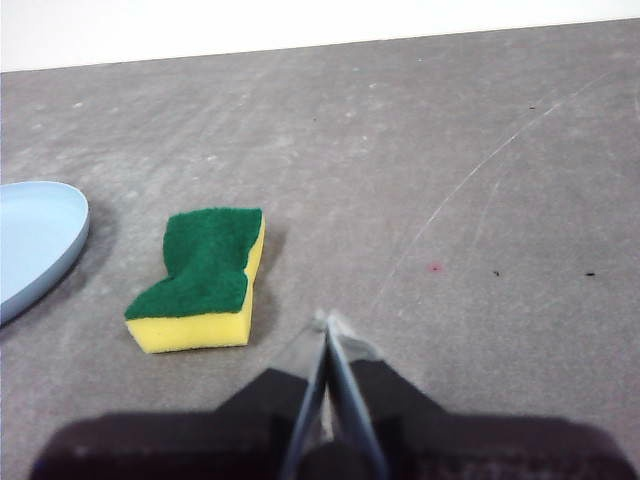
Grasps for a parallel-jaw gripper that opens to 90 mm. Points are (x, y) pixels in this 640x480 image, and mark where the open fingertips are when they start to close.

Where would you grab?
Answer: [[157, 267], [270, 286]]

